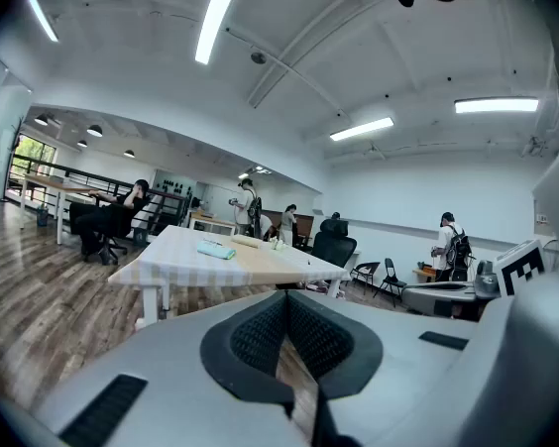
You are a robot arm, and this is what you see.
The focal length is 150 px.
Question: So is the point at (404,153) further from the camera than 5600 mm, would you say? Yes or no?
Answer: No.

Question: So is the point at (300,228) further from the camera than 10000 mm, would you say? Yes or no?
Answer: No.

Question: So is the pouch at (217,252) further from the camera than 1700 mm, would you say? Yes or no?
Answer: No.

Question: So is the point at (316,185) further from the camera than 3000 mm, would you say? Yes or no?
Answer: Yes.

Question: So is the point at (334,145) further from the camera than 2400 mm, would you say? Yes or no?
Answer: Yes.

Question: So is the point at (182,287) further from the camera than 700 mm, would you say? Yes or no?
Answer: Yes.

